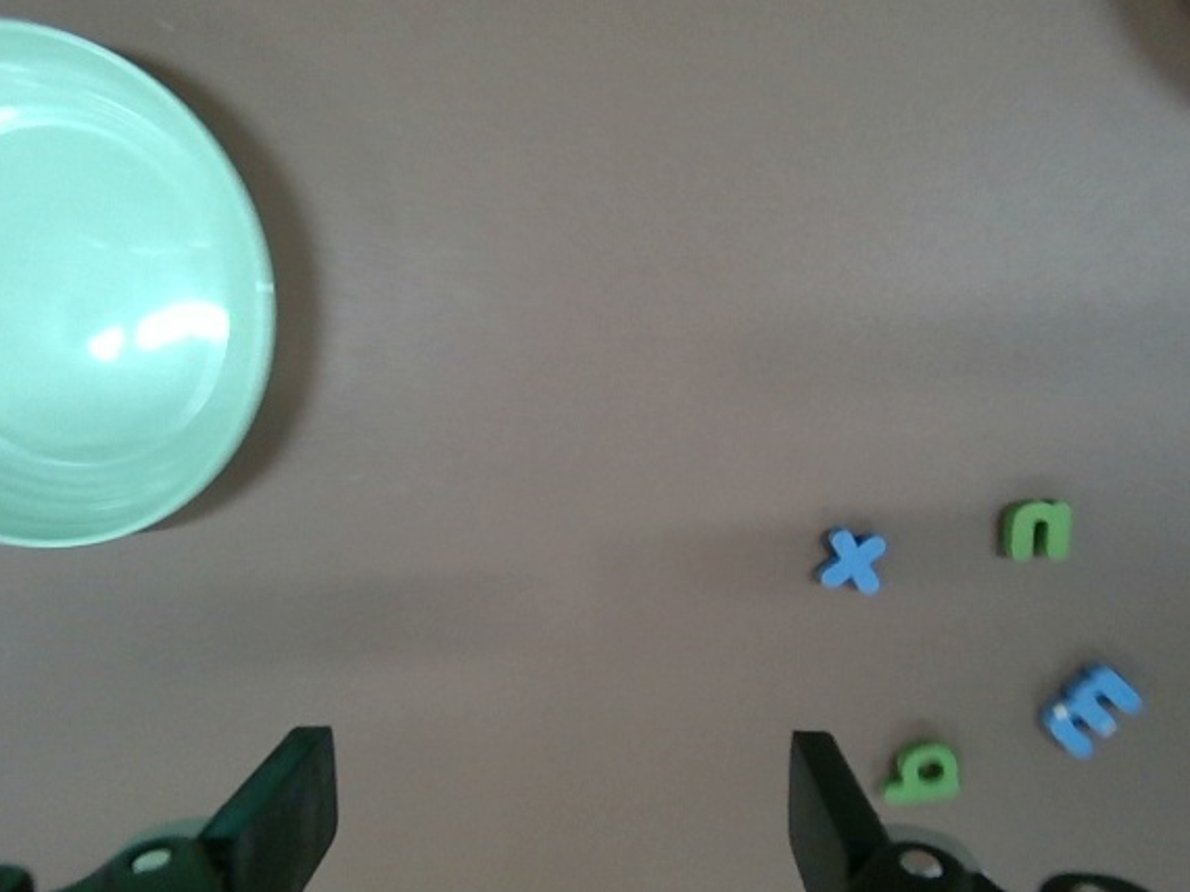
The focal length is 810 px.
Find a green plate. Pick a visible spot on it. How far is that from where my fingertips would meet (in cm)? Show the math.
Where the fingertips would meet: at (561, 778), depth ≈ 16.4 cm
Green plate: at (107, 306), depth ≈ 33.1 cm
Forward = object depth - fingertip depth = 33.1 - 16.4 = 16.7 cm
Right of the fingertips ≈ -19.8 cm
Down from the fingertips ≈ -13.1 cm
Straight-line distance = √(forward² + right² + down²) = √(16.7² + (-19.8)² + (-13.1)²) = 29.0 cm
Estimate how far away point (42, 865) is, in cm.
37.9
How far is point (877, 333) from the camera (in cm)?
32.7
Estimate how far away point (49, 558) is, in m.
0.354
